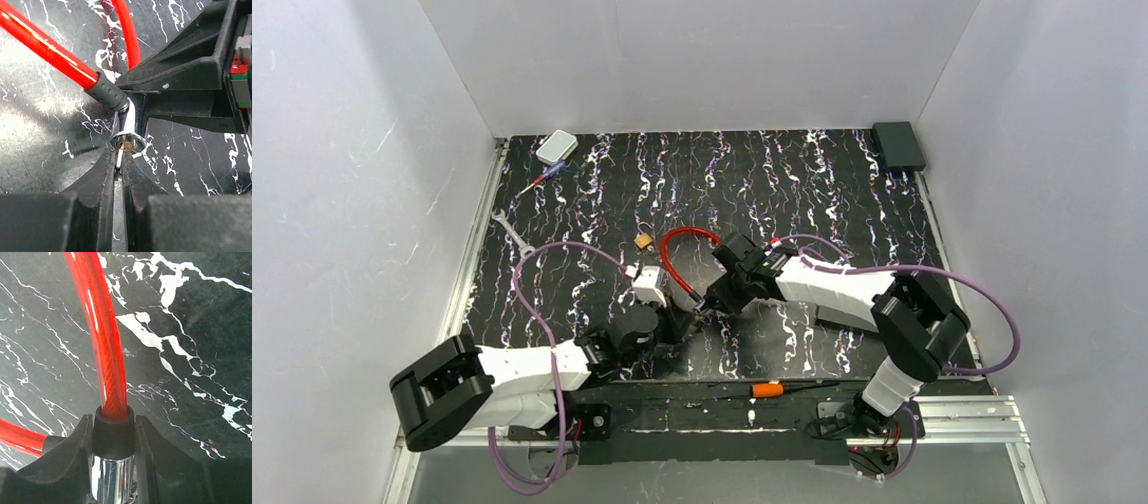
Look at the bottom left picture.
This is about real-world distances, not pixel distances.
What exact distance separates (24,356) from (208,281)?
161mm

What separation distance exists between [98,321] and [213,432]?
11.7 cm

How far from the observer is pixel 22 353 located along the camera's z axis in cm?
22.1

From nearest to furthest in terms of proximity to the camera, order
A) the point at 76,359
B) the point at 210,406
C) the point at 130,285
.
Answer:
the point at 130,285
the point at 210,406
the point at 76,359

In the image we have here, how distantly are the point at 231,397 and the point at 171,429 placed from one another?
59 mm

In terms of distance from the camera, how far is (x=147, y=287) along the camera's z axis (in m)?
0.132

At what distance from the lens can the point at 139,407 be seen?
0.662 ft

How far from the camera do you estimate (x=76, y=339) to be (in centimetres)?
18.0

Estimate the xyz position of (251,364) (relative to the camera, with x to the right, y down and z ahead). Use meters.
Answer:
(0.063, -0.006, 0.136)

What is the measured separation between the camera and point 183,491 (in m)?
0.048

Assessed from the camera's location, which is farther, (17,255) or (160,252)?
(17,255)

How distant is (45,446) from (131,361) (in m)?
0.073

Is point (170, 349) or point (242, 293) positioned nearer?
point (242, 293)

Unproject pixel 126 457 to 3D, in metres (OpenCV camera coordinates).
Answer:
(0.000, 0.041, 0.136)

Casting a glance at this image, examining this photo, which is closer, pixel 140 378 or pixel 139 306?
pixel 139 306

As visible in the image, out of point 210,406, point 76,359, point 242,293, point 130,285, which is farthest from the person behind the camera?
point 76,359

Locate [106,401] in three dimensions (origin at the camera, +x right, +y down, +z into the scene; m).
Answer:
(-0.009, 0.012, 0.131)

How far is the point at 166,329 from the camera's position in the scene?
14.4 centimetres

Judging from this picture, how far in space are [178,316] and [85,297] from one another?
4.9cm

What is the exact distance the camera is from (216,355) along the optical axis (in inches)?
5.56

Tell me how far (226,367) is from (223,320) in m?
0.028

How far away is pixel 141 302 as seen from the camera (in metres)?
0.139

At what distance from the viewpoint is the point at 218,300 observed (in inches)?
4.78
